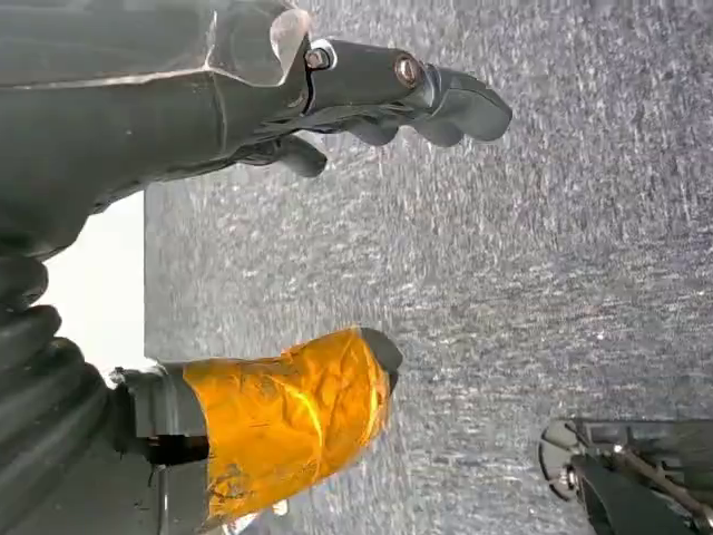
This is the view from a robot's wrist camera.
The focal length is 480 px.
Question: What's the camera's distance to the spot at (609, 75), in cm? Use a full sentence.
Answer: The spot at (609, 75) lies at roughly 57.0 centimeters from the camera.

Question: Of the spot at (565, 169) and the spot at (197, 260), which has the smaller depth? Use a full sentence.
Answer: Between the spot at (197, 260) and the spot at (565, 169), the nearer to the camera turns out to be the spot at (565, 169).

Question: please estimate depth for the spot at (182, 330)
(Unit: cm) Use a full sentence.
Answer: The image puts the spot at (182, 330) at a depth of 117.8 centimeters.

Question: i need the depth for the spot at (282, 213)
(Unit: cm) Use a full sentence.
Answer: From where the picture was taken, the spot at (282, 213) is about 96.6 centimeters away.

